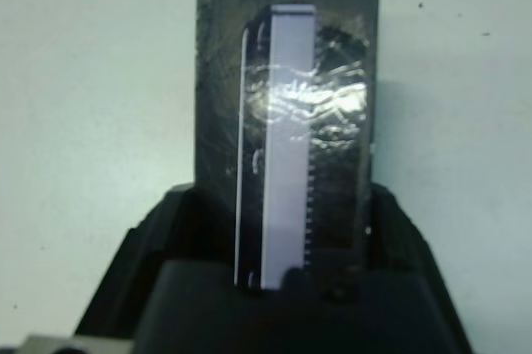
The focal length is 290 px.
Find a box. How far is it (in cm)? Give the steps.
Location: (286, 39)
Edges: (196, 128), (371, 131)
Size in the image = sqrt((371 - 196)**2 + (131 - 128)**2) = 175 px
True size ~ 5.4 cm
Depth = focal length * true size / size in the image = 290 * 5.4 / 175 = 8.9 cm
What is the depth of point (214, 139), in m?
0.094
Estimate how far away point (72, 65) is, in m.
0.208
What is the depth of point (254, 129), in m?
0.087
